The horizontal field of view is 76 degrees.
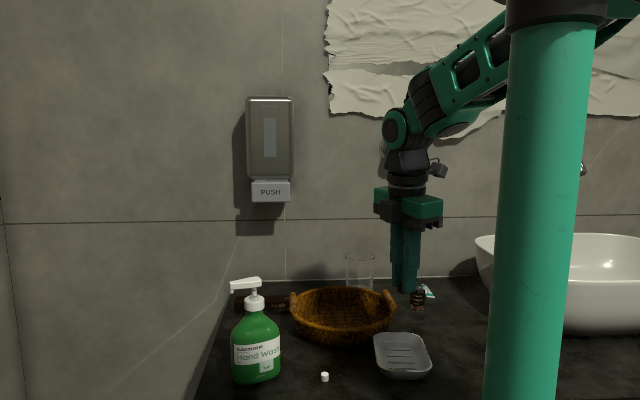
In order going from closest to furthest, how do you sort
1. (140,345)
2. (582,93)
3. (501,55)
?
(582,93), (501,55), (140,345)

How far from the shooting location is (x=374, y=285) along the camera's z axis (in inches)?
41.48

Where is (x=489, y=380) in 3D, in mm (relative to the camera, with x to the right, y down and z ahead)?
(82, 88, 199)

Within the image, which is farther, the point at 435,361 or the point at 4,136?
the point at 4,136

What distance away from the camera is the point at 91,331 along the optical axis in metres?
1.067

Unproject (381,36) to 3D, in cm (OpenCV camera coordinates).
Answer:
(14.9, -39.5, 99.2)

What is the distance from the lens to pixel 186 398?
1119 mm

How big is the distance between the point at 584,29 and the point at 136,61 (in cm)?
99.9

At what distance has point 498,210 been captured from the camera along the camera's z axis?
0.191m

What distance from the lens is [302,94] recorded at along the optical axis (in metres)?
1.006

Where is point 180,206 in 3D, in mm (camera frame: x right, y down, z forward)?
(-350, 16, 1030)

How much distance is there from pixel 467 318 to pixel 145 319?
31.40 inches

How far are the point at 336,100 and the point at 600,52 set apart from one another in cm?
67.8

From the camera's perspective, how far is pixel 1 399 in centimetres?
98.9

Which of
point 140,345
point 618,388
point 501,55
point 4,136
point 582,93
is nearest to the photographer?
point 582,93

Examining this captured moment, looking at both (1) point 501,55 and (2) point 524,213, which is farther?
(1) point 501,55

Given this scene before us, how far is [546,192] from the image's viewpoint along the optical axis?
0.563 feet

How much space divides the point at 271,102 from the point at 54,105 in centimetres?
52.1

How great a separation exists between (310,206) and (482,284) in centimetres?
48.9

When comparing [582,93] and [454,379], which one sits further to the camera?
[454,379]

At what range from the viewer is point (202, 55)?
3.193 ft

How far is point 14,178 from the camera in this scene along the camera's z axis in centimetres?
98.8

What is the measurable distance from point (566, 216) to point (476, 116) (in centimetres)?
42.8
